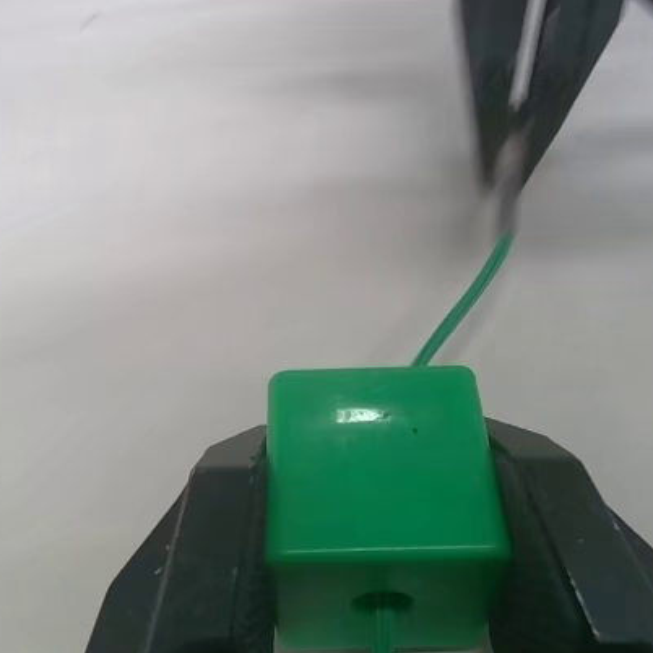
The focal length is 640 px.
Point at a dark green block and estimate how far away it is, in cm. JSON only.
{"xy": [387, 483], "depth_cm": 7.6}
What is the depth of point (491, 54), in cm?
12.1
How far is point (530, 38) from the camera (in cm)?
11.8
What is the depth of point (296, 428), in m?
0.083
